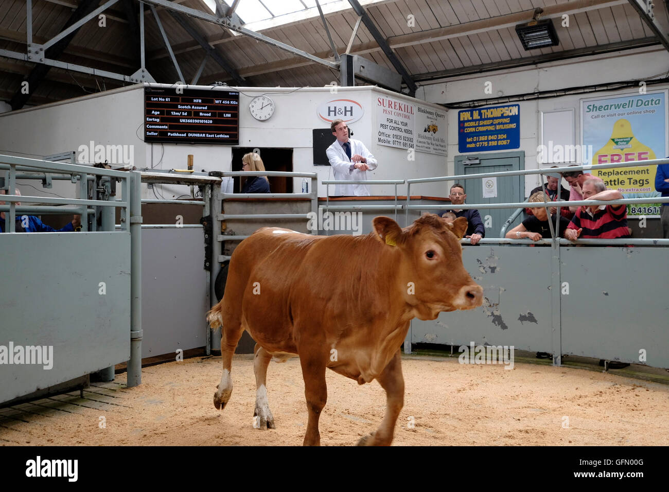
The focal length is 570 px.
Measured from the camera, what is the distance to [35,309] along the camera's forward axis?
396cm

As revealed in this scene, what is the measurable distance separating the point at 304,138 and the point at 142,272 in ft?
20.7

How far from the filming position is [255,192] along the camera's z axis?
272 inches

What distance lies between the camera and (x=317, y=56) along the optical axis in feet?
43.2

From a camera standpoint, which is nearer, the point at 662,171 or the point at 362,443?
the point at 362,443

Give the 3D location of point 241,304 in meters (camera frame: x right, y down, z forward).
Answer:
(-0.62, 0.39, 3.82)

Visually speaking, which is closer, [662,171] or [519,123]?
[662,171]

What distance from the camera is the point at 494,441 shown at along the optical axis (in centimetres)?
356

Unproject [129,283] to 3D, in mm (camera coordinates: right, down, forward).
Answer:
(-1786, 325, 4988)

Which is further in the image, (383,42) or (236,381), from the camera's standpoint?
(383,42)

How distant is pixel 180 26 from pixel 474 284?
515 inches

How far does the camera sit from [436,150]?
1282 cm

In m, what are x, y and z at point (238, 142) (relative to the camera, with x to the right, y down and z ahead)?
(-1.92, -2.07, 11.47)

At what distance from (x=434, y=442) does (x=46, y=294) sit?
2.84 metres

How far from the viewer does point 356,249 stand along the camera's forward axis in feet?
10.00

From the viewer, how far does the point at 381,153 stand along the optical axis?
37.8 feet

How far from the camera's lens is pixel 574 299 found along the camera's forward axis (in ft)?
18.4

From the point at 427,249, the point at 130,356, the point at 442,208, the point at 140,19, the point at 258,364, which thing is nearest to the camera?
the point at 427,249

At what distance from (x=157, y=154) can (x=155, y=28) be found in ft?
14.7

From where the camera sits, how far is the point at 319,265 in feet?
10.1

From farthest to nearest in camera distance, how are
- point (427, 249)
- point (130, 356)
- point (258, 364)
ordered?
1. point (130, 356)
2. point (258, 364)
3. point (427, 249)

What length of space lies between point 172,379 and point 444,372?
8.68ft

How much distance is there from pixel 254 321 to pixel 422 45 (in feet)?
34.1
